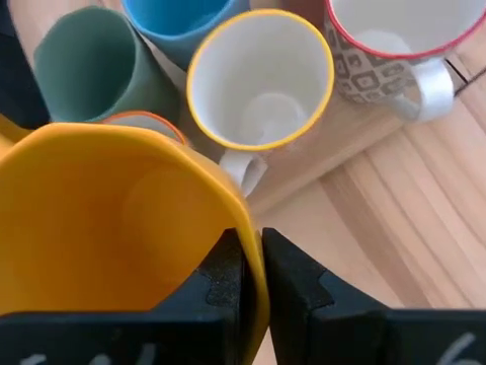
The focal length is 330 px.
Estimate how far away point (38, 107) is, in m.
0.104
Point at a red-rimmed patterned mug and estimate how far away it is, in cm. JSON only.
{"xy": [398, 41], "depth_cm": 19.0}
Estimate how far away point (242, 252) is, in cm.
8.6
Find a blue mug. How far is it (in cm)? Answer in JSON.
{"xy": [174, 20], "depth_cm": 27.7}
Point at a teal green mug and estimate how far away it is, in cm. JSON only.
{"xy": [88, 66], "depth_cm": 27.1}
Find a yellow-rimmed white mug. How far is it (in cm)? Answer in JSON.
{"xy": [261, 82], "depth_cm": 26.7}
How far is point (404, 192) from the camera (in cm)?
30.1
